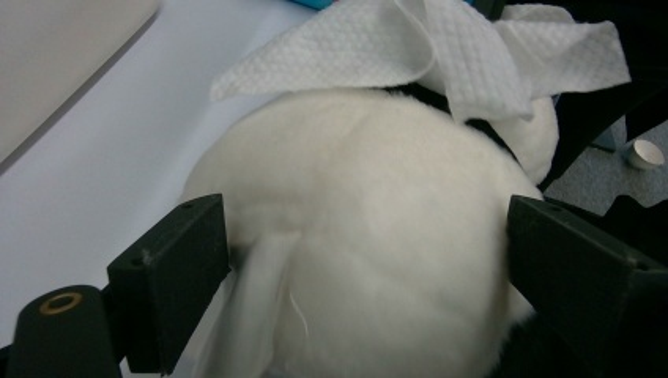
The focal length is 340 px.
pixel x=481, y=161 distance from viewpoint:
10.9 cm
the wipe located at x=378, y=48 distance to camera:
11.4 cm
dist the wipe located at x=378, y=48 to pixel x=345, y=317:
8.5 cm
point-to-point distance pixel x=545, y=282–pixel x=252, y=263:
7.3 cm
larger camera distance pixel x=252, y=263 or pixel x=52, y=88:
pixel x=52, y=88
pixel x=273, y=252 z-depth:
9.2 cm
